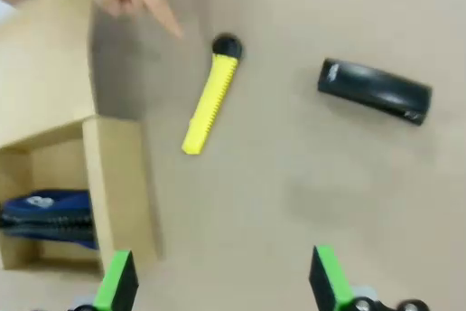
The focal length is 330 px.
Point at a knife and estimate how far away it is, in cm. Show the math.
Position in the image: (210, 105)
Edges: (195, 155), (232, 34)
Apparent span = sqrt((232 - 195)^2 + (155 - 34)^2) = 127 px
Actual span ≈ 14.4 cm
Depth = focal length * actual span / apparent span = 330 * 14.4 / 127 = 37.4 cm
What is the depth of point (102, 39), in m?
0.437
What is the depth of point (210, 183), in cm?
37.8
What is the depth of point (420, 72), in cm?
29.4
